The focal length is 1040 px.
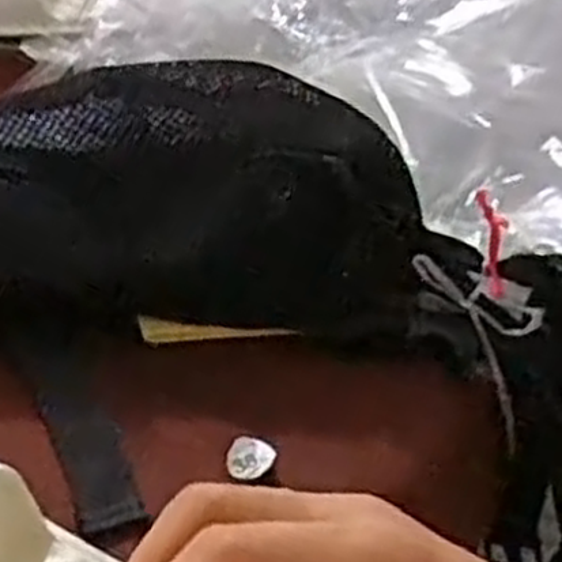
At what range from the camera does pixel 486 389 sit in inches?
19.37

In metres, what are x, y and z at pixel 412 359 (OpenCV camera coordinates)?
(0.060, 0.035, 0.490)

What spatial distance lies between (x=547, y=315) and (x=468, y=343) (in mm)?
38

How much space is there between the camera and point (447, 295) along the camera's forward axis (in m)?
0.495

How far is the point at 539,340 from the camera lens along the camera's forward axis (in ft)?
1.621

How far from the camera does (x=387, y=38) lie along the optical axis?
24.56 inches

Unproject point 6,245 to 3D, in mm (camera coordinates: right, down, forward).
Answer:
(-127, -16, 474)

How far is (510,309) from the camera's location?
0.496 meters

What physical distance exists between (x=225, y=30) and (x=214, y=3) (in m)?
0.018

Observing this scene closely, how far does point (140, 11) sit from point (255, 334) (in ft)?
0.751

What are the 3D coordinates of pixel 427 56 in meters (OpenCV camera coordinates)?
(0.085, -0.130, 0.605)

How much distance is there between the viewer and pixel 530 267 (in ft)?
1.613

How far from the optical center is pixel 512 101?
573 millimetres

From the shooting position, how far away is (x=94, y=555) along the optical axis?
38.0cm

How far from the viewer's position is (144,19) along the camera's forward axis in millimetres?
604
